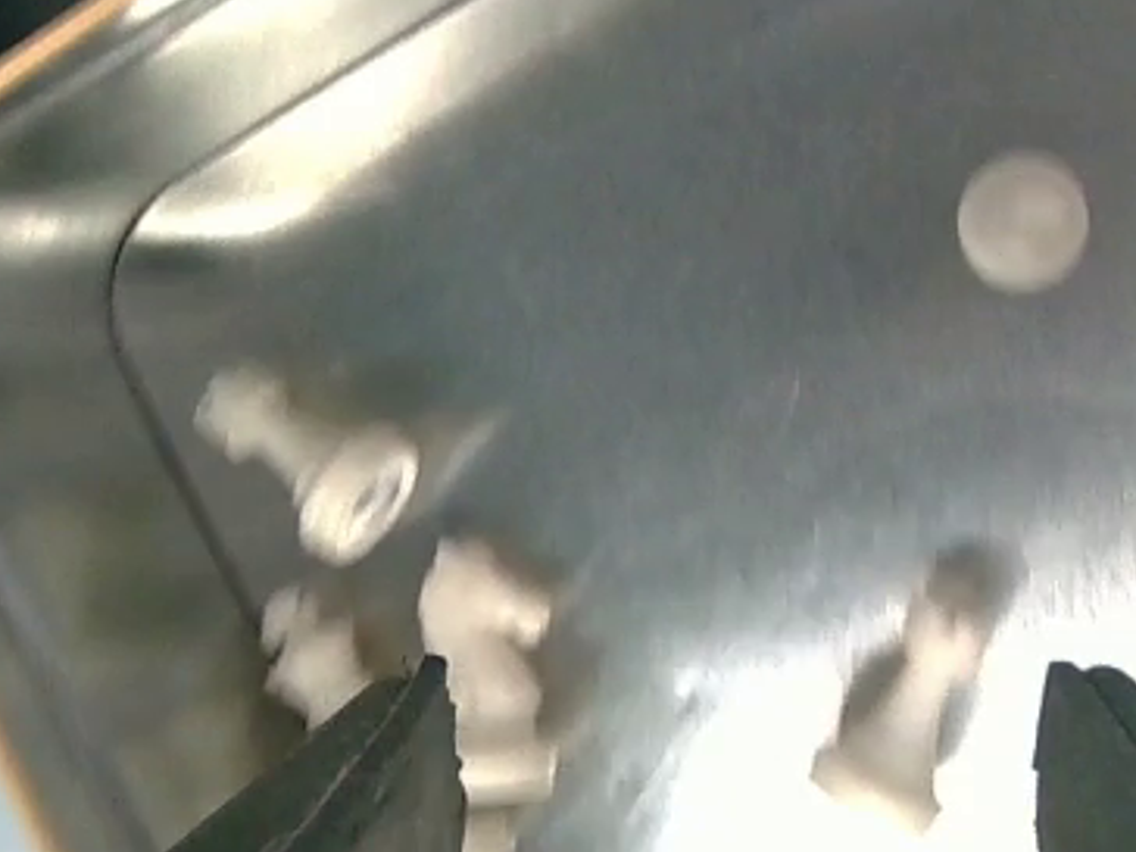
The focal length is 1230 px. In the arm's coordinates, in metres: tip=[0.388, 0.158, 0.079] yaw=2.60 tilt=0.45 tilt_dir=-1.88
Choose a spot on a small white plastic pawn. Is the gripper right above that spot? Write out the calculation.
Small white plastic pawn: at (354, 475)
Going straight down, the gripper lands at: (800, 553)
Error right in the picture ≈ -0.057 m
Error up in the picture ≈ 0.011 m
Picture right, in the arm's axes = (cos(yaw), sin(yaw)) = (cos(2.60), sin(2.60)) = (-0.857, 0.516)
Picture up, in the arm's axes = (-sin(yaw), cos(yaw)) = (-0.516, -0.857)
Move = error right · picture right + error up · picture up = -0.057 · (-0.857, 0.516) + 0.011 · (-0.516, -0.857) = (0.043, -0.039) m
Target = tip + move = (0.388, 0.158) + (0.043, -0.039) = (0.431, 0.119) m
Length of the move = √(0.043² + (-0.039)²) = 0.058 m
Lined up (within 0.02 m)? 0.058 ≥ 0.02, so no
